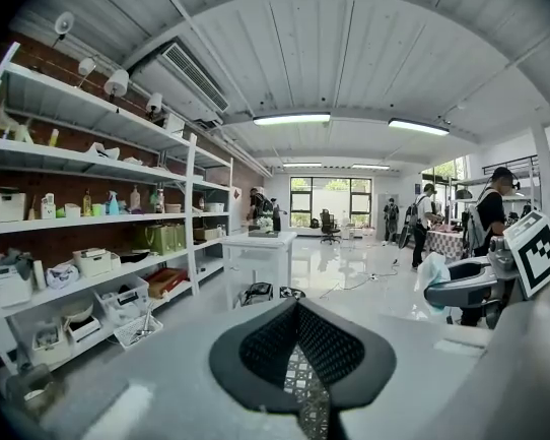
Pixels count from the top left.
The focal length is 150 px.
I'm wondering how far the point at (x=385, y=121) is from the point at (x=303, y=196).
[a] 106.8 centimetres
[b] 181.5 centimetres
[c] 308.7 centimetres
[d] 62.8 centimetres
[c] 308.7 centimetres
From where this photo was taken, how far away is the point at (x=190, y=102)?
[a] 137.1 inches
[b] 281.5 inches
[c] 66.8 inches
[c] 66.8 inches
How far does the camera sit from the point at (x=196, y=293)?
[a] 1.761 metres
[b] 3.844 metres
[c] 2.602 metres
[a] 1.761 metres
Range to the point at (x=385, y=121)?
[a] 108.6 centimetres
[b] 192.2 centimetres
[b] 192.2 centimetres
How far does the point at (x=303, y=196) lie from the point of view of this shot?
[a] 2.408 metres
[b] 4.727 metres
[b] 4.727 metres
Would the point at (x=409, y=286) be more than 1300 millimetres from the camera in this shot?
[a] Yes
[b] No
[a] Yes
